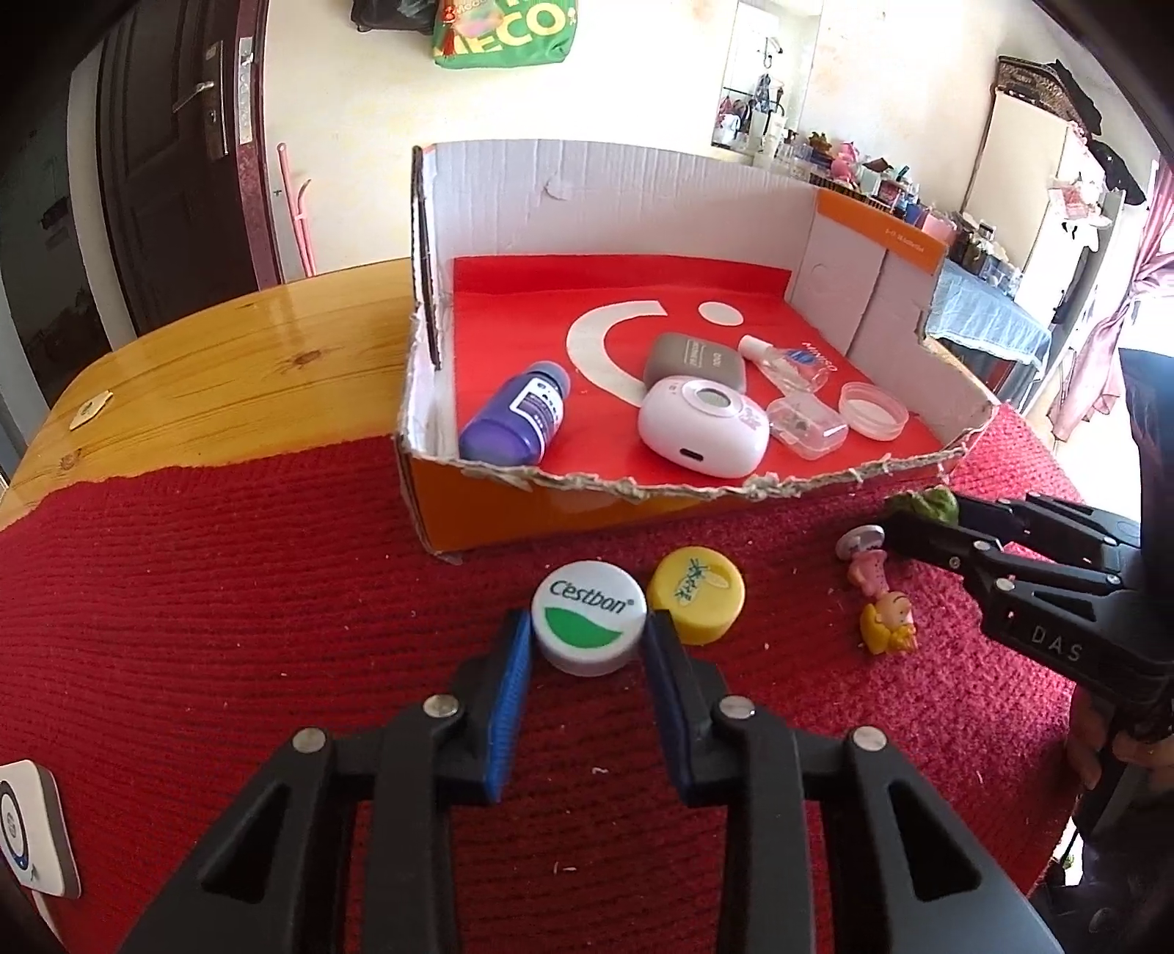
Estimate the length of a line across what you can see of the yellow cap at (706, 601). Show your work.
Actual size ≈ 3.0 cm
Opposite edges: (666, 555), (729, 628)
Size in the image = sqrt((729 - 666)^2 + (628 - 555)^2) = 96 px
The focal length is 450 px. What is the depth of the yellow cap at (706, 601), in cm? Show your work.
Depth = focal length * actual size / size in the image = 450 * 3.0 / 96 = 14.1 cm
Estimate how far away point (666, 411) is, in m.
0.16
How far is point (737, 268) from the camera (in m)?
0.29
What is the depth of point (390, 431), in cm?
18.7
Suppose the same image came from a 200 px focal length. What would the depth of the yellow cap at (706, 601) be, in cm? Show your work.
Depth = focal length * actual size / size in the image = 200 * 3.0 / 96 = 6.2 cm
